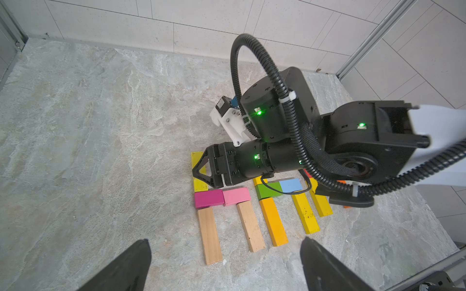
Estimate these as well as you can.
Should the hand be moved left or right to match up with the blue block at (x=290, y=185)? Right.
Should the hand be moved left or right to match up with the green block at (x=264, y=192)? Right.
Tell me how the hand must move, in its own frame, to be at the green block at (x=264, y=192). Right: 8.8 centimetres, down: 15.6 centimetres and forward: 23.0 centimetres.
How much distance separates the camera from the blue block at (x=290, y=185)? 39.8 centimetres.
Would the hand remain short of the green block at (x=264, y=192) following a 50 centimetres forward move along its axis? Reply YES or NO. NO.
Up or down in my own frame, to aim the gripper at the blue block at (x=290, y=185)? Down.
